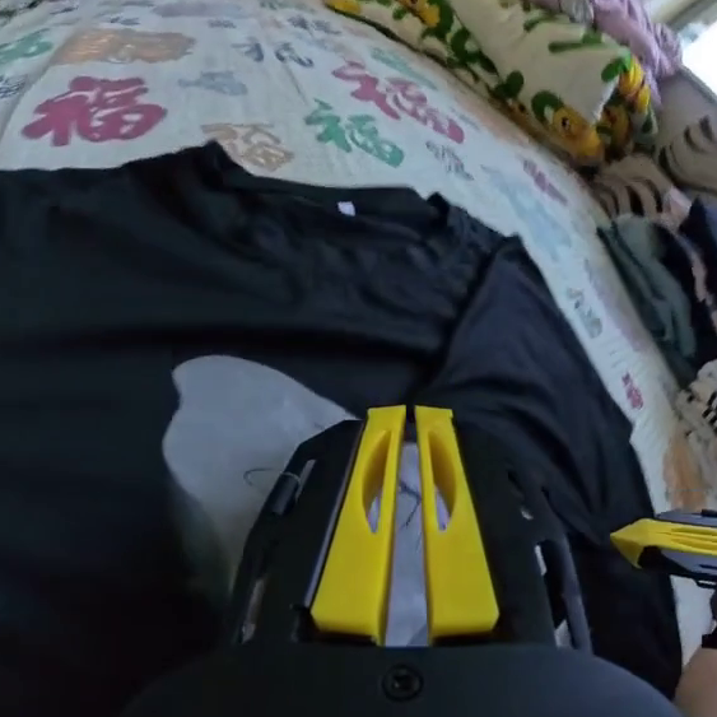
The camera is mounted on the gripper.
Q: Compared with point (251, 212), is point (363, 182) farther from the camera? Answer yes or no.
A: Yes
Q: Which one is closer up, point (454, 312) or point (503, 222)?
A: Point (454, 312)
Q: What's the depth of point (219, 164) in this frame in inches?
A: About 7.7 in
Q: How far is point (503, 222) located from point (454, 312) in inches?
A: About 7.5 in
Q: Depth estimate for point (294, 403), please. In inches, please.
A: About 6.6 in
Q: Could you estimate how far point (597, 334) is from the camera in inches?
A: About 13.3 in
